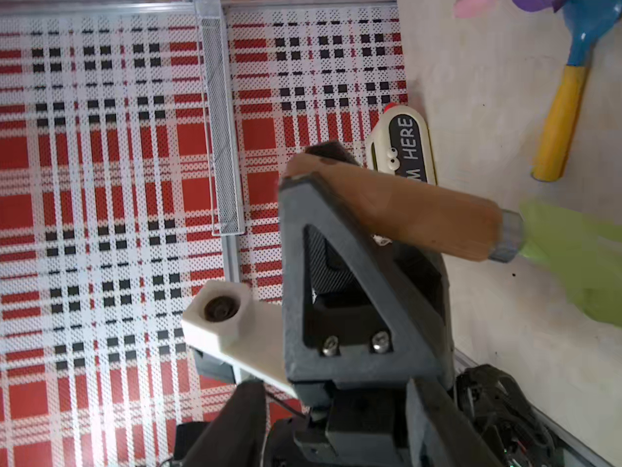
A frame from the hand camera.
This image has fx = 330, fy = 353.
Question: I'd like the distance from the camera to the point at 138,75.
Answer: Around 75.1 cm.

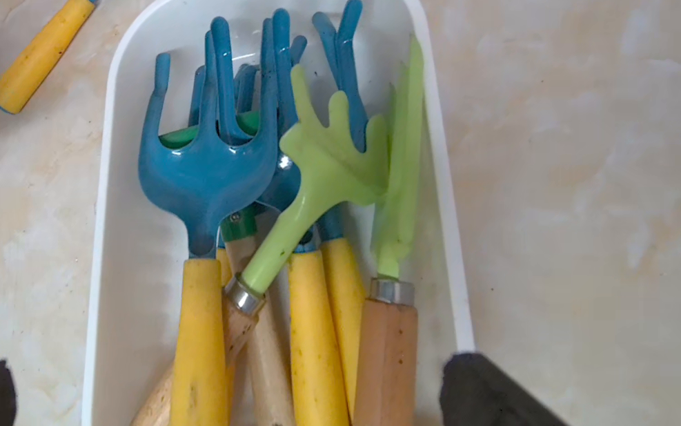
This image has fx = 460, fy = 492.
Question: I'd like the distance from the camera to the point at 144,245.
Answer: Around 24.7 cm.

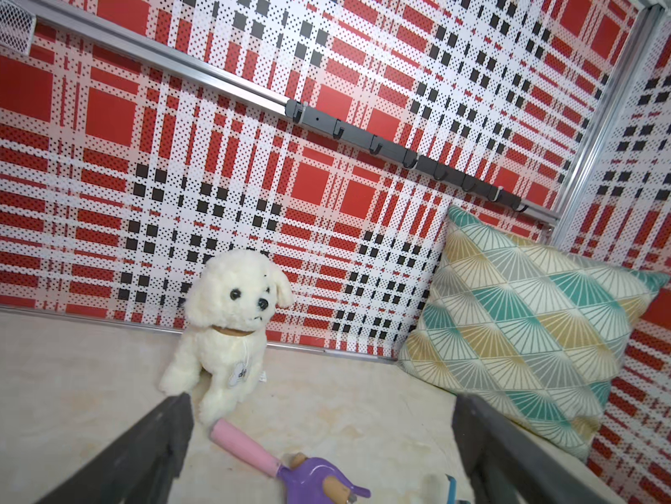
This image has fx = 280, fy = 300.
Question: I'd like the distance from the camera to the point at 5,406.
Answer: Around 31.7 cm.

